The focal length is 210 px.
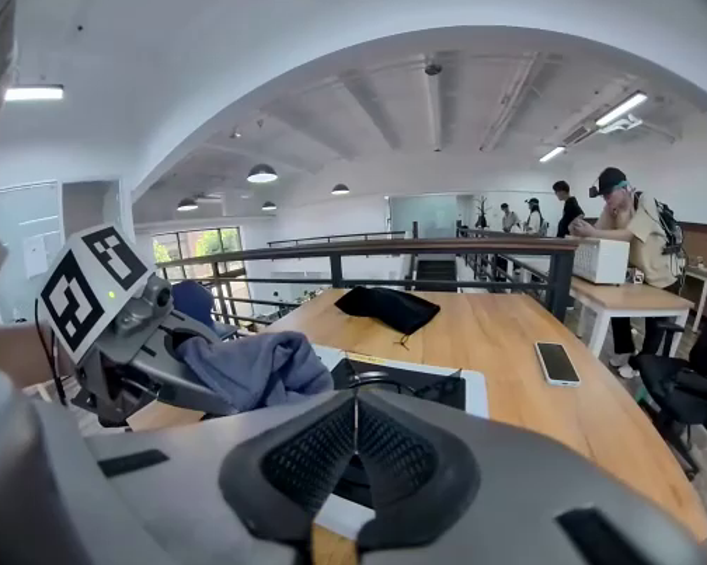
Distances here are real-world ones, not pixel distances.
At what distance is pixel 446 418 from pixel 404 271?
507.3 centimetres

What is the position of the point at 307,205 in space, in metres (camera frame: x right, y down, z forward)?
(-1.468, -2.468, 6.473)

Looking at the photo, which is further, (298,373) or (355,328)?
(355,328)

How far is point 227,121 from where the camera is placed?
1374mm

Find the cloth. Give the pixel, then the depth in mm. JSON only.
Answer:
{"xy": [248, 365], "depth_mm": 138}

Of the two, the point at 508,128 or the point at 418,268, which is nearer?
the point at 508,128

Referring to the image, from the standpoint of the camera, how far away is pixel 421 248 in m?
1.014

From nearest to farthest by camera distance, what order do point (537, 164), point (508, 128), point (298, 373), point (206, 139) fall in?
point (298, 373), point (206, 139), point (508, 128), point (537, 164)

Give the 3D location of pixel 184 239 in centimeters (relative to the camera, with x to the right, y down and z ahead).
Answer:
(-455.1, -117.6, 479.6)

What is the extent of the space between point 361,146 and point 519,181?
14.455 ft

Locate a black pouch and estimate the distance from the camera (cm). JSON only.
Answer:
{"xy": [385, 307], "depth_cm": 67.5}

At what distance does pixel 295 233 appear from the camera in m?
6.948

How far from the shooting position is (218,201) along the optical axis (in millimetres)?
5183

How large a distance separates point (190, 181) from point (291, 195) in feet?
9.899

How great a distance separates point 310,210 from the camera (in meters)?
6.511

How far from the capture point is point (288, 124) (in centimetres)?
338.4

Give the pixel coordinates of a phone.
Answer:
[557, 362]

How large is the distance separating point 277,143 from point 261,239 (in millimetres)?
3316

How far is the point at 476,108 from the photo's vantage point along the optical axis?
308.5cm

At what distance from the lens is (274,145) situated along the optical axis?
4.189 meters
